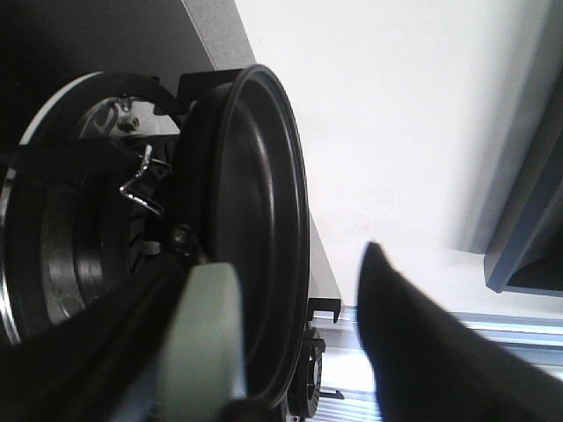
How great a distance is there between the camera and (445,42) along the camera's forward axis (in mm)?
415

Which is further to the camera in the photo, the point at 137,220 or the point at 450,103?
the point at 450,103

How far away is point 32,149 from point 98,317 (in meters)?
0.08

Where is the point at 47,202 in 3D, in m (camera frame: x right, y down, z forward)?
(-0.093, 0.004, 0.174)

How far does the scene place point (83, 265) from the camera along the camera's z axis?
0.19m

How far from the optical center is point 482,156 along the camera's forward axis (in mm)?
562

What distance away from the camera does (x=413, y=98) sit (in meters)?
0.49

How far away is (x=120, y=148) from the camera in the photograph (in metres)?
0.13

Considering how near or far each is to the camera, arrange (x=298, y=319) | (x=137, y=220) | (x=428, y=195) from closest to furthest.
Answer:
(x=137, y=220) → (x=298, y=319) → (x=428, y=195)

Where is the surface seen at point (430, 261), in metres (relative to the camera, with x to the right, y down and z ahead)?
(0.298, 0.141, 0.870)

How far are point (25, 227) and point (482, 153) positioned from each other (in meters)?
0.53

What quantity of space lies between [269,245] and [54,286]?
13.4 centimetres

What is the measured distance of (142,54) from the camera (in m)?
0.27

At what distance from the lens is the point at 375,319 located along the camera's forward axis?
0.11 metres

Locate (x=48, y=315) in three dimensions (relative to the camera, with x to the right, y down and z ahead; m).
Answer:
(-0.095, 0.050, 0.177)

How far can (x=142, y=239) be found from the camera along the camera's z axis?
0.657 feet

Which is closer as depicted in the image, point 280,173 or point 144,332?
point 144,332

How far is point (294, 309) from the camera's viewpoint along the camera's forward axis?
0.913 feet

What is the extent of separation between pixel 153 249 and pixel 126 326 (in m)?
0.13

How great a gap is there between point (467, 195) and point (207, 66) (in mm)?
463

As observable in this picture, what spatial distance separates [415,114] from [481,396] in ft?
1.55

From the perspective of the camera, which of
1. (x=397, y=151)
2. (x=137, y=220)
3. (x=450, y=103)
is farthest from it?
(x=397, y=151)
